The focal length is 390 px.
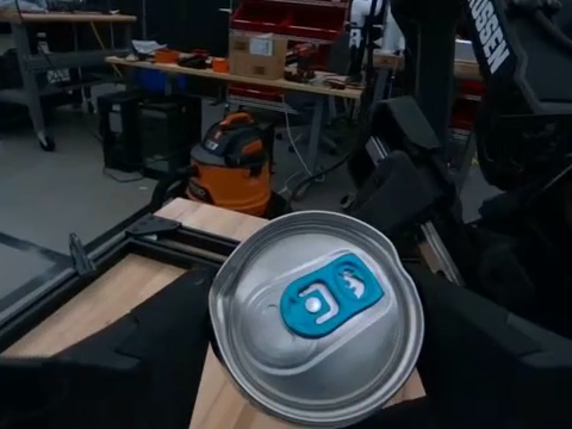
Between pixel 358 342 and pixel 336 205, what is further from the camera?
pixel 336 205

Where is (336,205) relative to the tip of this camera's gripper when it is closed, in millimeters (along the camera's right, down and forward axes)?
(335, -80, 2527)

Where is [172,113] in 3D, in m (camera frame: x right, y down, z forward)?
(-0.794, -0.702, 2.661)

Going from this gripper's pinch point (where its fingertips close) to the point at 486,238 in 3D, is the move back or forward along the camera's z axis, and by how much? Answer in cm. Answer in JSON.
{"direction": "forward", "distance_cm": 5.3}

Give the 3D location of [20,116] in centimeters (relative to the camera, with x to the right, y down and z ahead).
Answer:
(-237.4, -88.1, 333.8)

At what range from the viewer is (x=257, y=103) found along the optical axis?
3.415 meters

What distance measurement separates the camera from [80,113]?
400.0 cm

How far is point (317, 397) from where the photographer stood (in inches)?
3.21

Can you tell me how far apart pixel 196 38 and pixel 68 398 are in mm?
4629

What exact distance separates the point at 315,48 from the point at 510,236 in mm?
2997

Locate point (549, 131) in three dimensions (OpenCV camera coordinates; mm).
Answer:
(138, -43, 206)

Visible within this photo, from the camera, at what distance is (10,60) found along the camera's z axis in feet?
9.976

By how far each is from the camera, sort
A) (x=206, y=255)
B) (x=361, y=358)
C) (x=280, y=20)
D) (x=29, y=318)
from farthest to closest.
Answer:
1. (x=280, y=20)
2. (x=206, y=255)
3. (x=29, y=318)
4. (x=361, y=358)

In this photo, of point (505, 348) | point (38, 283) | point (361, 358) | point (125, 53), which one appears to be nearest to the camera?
point (505, 348)

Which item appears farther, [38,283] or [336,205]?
[336,205]

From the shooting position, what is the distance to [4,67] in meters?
3.054

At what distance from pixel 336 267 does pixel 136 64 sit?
9.631 ft

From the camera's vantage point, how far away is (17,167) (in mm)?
2726

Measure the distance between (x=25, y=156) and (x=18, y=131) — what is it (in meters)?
0.674

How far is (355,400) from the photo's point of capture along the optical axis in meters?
0.080

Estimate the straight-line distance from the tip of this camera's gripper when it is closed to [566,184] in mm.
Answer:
101

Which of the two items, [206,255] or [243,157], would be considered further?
[243,157]

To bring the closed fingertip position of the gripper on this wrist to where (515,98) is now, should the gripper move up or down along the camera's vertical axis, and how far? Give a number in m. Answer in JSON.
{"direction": "up", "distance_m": 0.087}

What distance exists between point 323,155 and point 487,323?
327.1 centimetres

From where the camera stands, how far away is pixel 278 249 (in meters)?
0.098

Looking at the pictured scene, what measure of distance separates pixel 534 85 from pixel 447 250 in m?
0.124

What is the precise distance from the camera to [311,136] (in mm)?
3021
